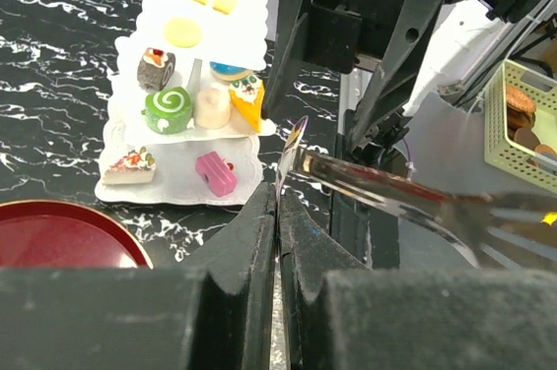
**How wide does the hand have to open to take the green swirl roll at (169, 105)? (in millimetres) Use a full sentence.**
To fit around the green swirl roll at (169, 105), the fingers should spread 58 mm.

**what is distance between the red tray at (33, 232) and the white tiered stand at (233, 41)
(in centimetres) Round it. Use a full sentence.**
The Euclidean distance from the red tray at (33, 232) to the white tiered stand at (233, 41) measures 36 cm.

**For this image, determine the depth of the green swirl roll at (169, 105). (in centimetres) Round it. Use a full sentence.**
The distance between the lens and the green swirl roll at (169, 105) is 53 cm.

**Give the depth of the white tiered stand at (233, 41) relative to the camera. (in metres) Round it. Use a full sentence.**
The white tiered stand at (233, 41) is at a depth of 0.50 m.

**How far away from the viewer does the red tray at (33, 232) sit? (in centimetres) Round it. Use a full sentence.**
The distance from the camera to the red tray at (33, 232) is 55 cm.

